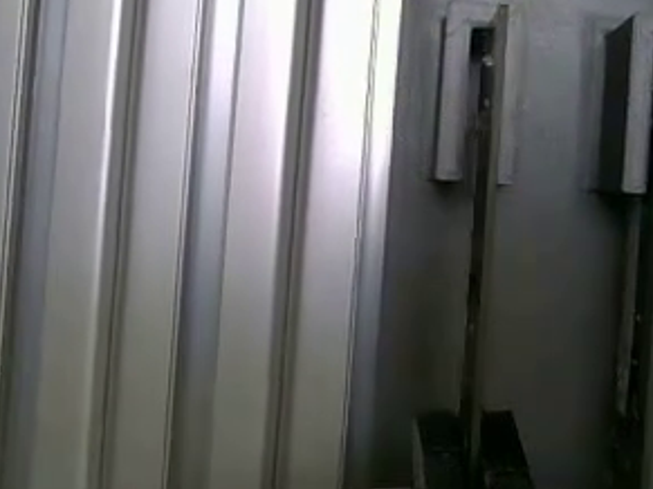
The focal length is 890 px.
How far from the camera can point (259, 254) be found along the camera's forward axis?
202 millimetres

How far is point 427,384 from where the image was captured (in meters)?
0.192

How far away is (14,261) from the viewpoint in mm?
207

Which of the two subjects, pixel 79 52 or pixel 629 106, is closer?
pixel 629 106

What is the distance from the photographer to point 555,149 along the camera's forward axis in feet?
0.611

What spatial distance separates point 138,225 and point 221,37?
47 millimetres

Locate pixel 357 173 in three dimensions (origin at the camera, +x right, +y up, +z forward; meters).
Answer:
(0.007, 0.016, 0.199)

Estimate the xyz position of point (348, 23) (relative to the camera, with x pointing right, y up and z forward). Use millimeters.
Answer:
(5, 50, 198)

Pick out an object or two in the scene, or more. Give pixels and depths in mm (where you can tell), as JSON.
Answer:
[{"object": "ram", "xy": [476, 229]}, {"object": "ribbed tabletop", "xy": [14, 189], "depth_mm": 205}]

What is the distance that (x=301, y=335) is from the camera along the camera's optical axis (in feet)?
0.662

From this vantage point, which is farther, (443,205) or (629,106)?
(443,205)

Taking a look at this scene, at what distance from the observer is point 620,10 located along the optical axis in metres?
0.184

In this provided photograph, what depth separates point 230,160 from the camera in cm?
20.2

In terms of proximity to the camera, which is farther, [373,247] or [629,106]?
[373,247]

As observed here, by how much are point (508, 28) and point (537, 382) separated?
2.98 inches

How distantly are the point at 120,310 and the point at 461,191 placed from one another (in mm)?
81

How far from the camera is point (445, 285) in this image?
0.625ft

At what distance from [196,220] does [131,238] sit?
0.015 meters
